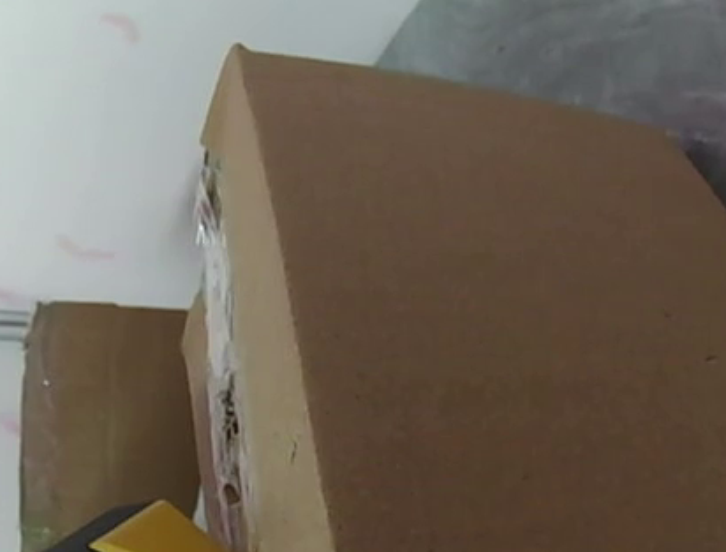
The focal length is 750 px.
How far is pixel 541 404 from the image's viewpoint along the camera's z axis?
0.152 meters

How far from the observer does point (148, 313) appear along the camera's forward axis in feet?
1.697

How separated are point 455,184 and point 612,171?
0.060 meters

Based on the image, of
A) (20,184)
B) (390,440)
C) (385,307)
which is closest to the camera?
(390,440)

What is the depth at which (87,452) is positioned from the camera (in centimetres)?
47.9

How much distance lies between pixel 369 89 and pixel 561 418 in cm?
11.3

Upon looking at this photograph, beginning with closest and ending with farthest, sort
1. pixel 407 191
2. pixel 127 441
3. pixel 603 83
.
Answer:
pixel 407 191 < pixel 603 83 < pixel 127 441

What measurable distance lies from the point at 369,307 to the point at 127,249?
674 mm

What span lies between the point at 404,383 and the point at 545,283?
0.050 meters

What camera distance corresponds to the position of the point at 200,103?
1.885 ft

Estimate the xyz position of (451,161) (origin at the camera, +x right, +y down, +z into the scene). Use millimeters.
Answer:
(24, -31, 199)

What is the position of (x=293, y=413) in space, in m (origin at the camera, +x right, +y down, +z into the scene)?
(-0.014, 0.027, 0.147)

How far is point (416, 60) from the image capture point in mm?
487

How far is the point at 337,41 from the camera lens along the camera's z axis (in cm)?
52.1

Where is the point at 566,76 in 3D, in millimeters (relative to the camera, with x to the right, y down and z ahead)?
(99, -98, 340)

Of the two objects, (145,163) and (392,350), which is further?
(145,163)

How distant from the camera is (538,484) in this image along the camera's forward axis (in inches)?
5.47

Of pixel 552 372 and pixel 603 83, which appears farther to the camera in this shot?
pixel 603 83

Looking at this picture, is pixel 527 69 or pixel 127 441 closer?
pixel 527 69

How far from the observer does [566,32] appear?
34.0 centimetres

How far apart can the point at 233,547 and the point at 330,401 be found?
2.95 inches

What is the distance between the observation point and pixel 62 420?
47.7 centimetres

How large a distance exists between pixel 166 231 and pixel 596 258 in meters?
0.625
